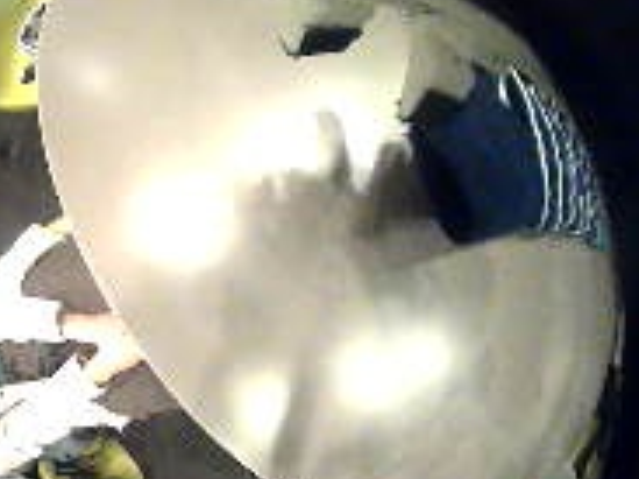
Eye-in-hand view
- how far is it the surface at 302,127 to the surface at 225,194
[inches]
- About 2.4 inches.
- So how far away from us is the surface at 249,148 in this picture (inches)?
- About 6.2 inches.
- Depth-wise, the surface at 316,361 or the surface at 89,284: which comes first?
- The surface at 316,361.
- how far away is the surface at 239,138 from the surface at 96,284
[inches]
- About 15.6 inches.
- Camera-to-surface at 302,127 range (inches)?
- About 6.4 inches.
